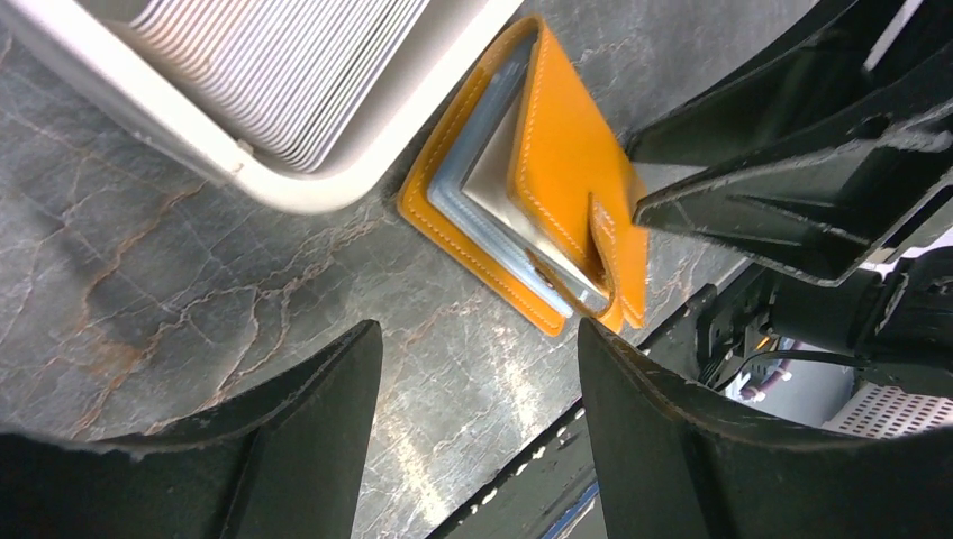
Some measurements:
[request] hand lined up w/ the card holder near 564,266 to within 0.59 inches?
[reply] no
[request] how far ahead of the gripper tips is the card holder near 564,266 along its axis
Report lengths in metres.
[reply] 0.020 metres
